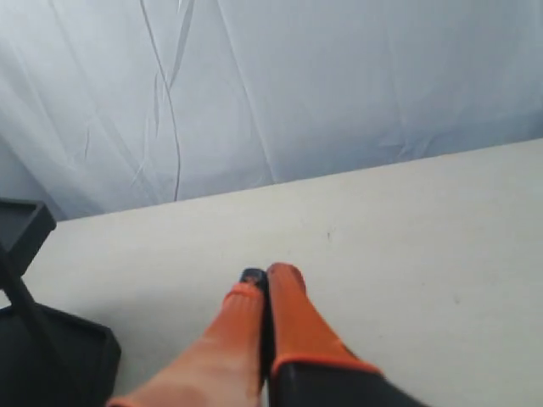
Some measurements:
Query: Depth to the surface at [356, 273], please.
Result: 0.464 meters
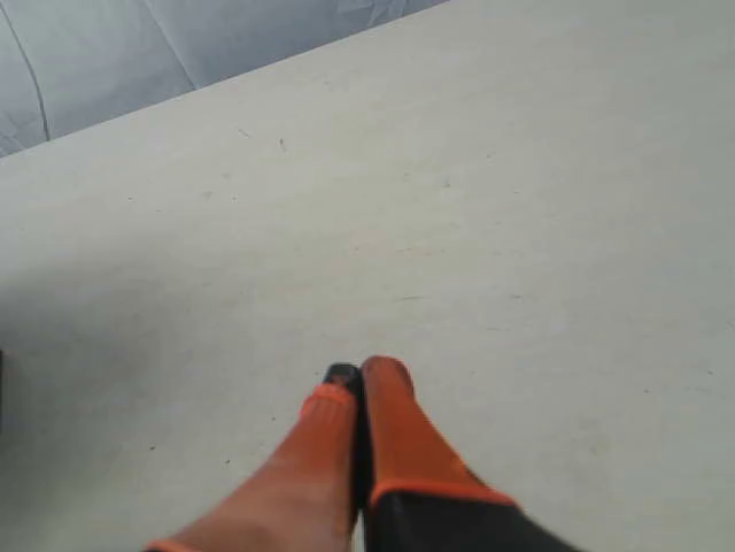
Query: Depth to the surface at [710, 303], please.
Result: 0.278 meters
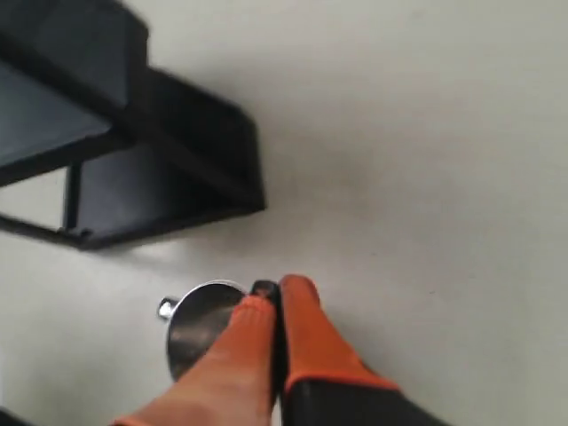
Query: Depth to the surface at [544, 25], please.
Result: 0.365 meters
